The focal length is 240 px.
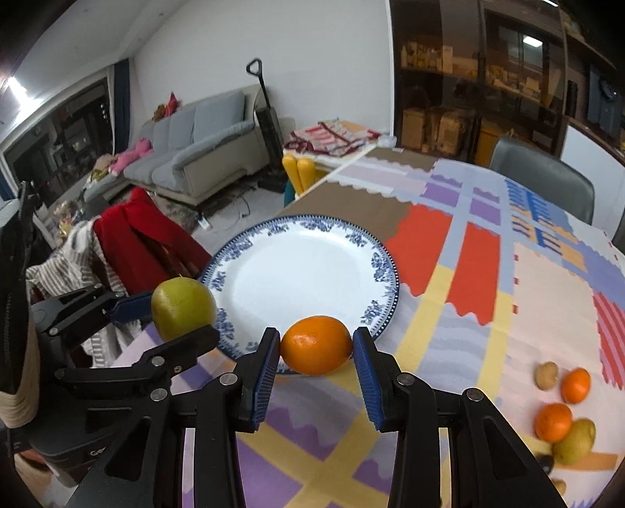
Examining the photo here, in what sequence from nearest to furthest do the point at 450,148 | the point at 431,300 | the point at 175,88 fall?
the point at 431,300 < the point at 450,148 < the point at 175,88

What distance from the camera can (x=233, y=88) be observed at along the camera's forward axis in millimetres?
1670

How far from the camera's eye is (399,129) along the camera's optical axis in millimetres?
1042

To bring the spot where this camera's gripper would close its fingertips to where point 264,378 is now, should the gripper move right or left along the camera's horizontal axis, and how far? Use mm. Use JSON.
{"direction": "left", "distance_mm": 21}

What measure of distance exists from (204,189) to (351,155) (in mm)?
1131

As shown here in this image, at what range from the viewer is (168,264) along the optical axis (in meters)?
0.419

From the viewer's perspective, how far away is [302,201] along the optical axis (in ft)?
1.243

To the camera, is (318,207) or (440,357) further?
(318,207)

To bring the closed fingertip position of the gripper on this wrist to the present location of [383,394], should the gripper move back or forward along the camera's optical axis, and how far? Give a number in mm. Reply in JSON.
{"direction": "back", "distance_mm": 58}

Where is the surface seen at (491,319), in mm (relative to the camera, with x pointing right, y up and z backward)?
(186, -52, -203)

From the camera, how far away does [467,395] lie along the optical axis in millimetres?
64

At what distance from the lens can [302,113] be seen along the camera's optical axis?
1.556 metres

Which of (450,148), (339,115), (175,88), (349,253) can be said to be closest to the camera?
(349,253)

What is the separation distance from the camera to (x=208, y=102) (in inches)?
68.15

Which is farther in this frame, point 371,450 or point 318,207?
point 318,207

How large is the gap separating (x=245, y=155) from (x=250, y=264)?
1807 millimetres

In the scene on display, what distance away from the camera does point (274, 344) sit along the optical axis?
10.6cm

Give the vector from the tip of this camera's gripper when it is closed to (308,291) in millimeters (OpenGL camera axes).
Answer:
(-9, 14, -121)

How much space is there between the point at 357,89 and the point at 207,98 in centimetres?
167.8

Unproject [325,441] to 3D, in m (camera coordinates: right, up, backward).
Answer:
(0.007, -0.132, -0.152)

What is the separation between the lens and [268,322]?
22.7cm

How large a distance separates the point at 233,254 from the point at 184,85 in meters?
3.062

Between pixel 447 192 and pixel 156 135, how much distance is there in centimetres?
363.7

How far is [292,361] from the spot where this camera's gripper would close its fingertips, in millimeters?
21

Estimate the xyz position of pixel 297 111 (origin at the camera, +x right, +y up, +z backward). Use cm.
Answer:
(-14.8, 121.3, -155.7)

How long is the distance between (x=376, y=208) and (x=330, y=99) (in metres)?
1.472
